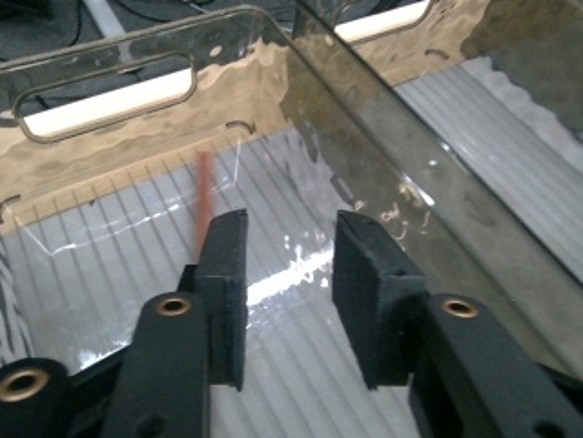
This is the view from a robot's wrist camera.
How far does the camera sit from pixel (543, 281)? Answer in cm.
14 cm.

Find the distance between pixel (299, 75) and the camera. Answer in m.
0.18 m.

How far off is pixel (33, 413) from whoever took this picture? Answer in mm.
48 mm.

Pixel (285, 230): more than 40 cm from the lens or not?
No.

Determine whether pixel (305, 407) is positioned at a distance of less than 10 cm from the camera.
No.

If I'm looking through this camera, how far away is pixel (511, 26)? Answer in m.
0.28 m.

